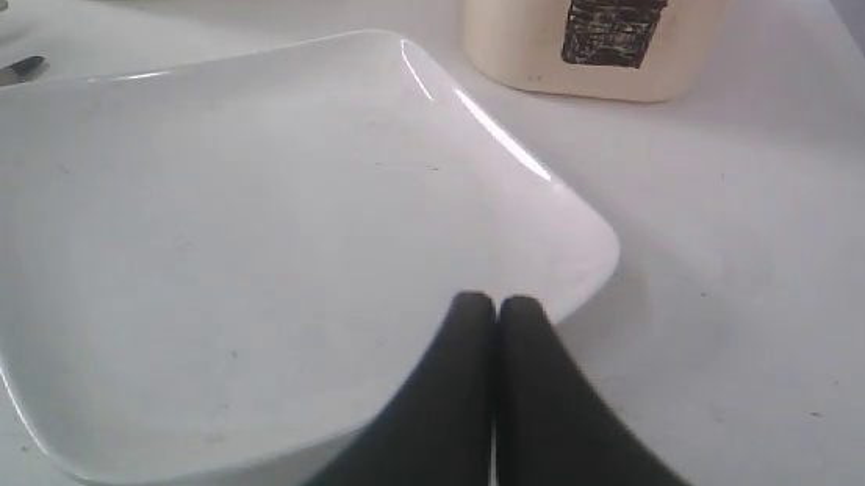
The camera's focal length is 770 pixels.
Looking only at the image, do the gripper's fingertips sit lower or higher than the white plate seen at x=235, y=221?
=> lower
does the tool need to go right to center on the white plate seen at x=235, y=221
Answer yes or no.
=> no
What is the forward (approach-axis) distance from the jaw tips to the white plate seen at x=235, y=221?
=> ~23.0 centimeters
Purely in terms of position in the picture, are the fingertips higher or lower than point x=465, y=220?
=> lower
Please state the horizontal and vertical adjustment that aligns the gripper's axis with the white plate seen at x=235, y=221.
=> 12.2 centimeters left, 9.3 centimeters down
